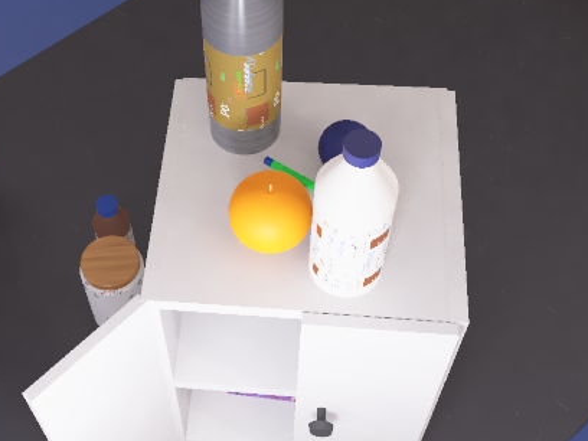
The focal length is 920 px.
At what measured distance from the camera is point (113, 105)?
152.0cm

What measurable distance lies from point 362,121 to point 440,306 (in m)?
0.229

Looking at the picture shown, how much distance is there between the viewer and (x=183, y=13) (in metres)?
1.641

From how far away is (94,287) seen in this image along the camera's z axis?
1.185 meters

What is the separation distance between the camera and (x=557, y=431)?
1238mm

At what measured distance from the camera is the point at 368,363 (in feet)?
3.030

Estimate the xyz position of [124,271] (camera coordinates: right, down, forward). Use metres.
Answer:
(-0.220, 0.067, 1.181)

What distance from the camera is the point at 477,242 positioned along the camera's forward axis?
1.392 meters

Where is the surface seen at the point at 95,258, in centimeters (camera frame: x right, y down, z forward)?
(-26.1, 5.0, 119.1)

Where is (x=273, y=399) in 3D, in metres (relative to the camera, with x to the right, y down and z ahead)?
(-0.029, 0.238, 1.228)

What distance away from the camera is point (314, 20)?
64.42 inches

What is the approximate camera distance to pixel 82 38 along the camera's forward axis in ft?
5.264

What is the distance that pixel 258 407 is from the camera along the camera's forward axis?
1222 mm

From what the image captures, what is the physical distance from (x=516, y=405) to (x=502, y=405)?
1.9cm
